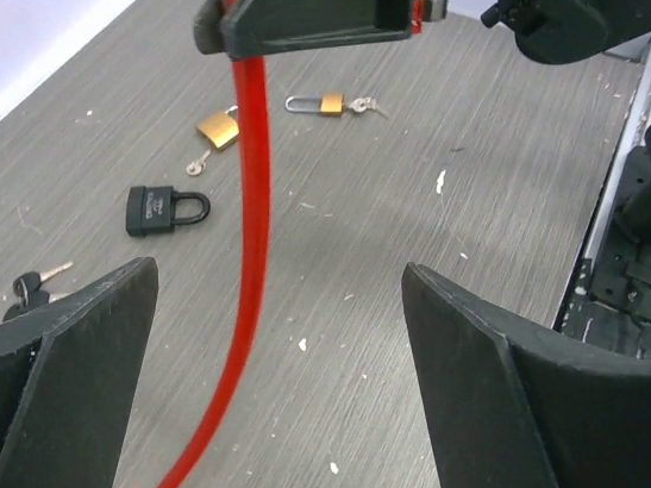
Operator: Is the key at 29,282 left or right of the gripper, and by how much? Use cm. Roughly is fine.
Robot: My estimate is 27 centimeters left.
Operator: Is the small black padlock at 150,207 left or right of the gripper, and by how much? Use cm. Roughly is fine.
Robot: My estimate is 14 centimeters left.
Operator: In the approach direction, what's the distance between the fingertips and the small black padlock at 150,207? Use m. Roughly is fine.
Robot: 0.25 meters along the approach axis.
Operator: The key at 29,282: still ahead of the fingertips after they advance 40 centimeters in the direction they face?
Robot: Nope.
